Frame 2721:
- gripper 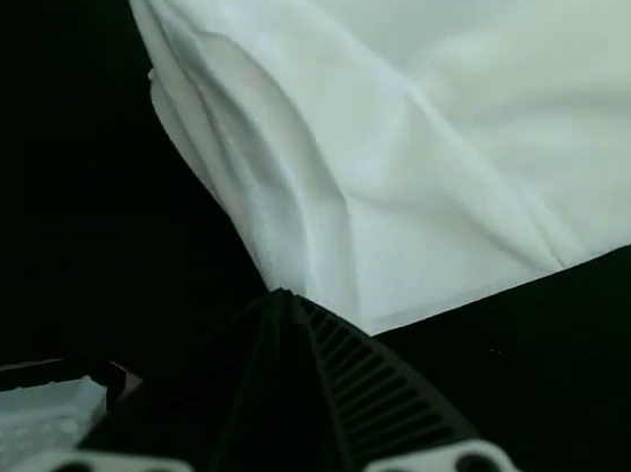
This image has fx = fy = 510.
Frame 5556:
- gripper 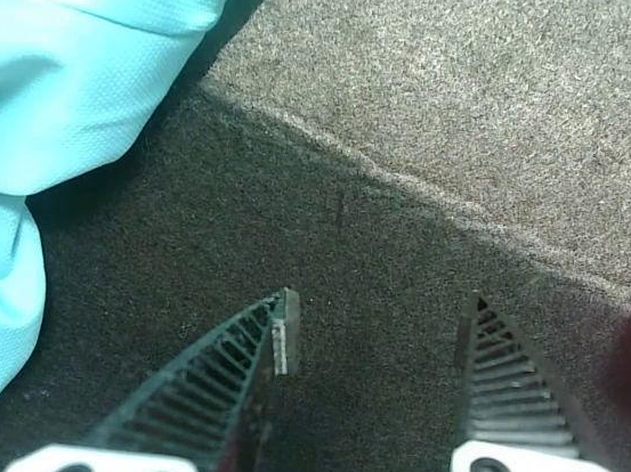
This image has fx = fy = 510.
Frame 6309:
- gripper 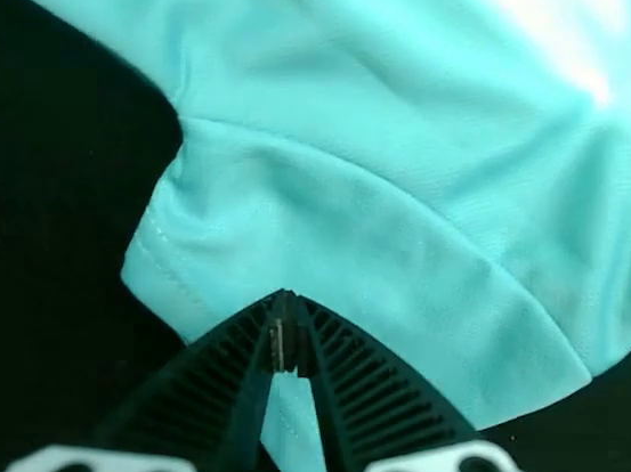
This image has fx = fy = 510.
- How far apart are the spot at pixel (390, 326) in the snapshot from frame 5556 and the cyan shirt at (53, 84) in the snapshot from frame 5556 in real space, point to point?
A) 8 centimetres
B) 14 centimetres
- B
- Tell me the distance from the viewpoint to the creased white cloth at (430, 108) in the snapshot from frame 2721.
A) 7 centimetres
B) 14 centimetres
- B
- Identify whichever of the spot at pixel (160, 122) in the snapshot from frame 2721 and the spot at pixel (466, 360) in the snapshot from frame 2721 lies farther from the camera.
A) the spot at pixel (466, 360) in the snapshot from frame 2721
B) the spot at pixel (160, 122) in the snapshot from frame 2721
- A
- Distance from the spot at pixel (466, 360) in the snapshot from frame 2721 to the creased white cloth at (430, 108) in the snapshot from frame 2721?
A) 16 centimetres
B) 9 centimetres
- B
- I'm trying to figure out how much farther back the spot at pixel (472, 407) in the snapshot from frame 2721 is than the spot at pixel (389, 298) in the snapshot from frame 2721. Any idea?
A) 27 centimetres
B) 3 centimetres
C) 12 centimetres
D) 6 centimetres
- B
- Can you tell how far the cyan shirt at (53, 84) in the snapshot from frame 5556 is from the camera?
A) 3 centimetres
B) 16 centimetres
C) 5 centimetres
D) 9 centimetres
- B
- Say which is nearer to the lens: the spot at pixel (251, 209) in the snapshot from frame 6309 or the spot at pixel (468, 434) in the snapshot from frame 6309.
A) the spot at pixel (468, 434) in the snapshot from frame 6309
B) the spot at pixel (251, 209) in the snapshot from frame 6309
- A
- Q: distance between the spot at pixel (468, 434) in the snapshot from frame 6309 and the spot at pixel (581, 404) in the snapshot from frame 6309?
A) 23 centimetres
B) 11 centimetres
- B
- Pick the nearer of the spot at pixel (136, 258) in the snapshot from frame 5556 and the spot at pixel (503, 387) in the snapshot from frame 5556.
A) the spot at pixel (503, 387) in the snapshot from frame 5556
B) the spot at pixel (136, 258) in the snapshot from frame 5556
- A
